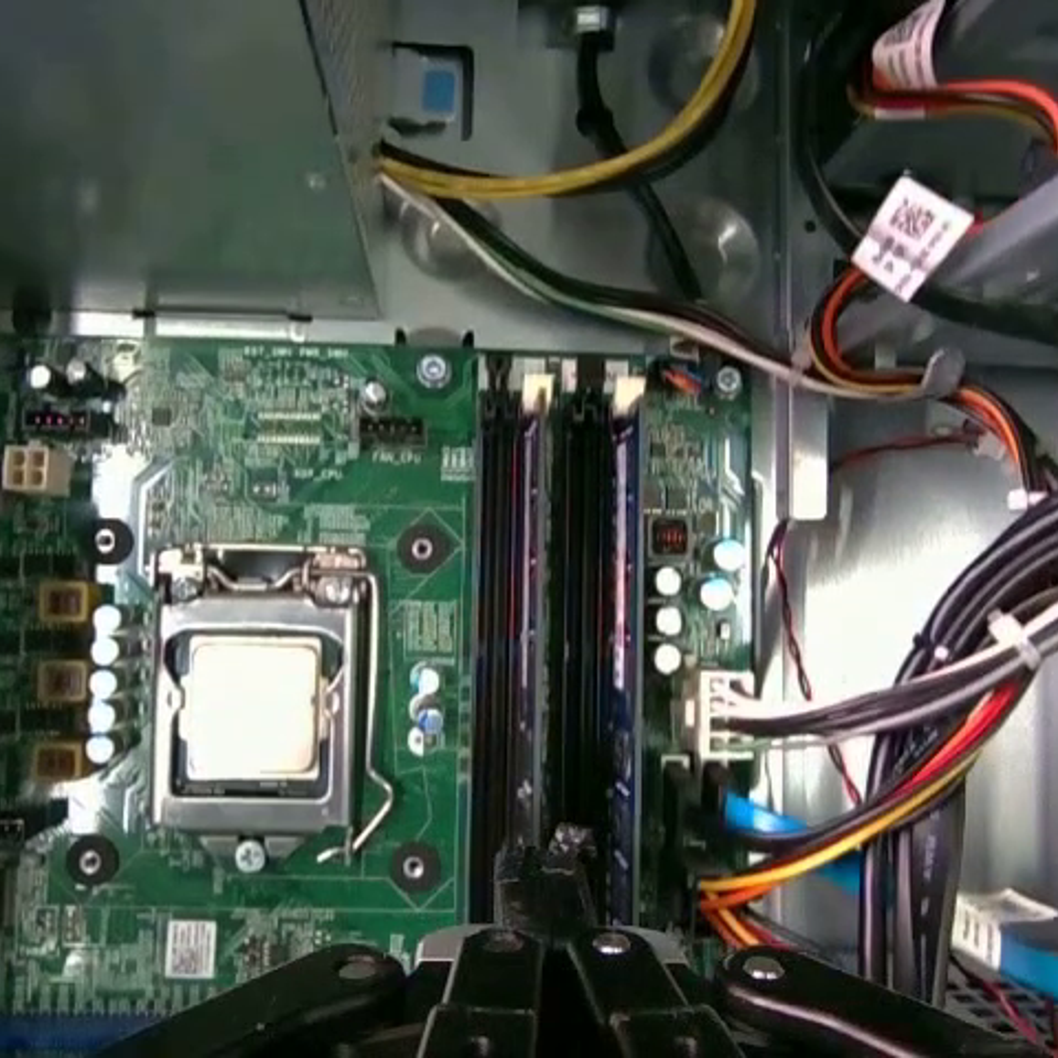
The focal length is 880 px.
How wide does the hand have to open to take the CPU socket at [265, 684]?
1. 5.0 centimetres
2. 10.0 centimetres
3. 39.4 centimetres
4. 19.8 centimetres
1

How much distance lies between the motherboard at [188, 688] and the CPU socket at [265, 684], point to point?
1.8 centimetres.

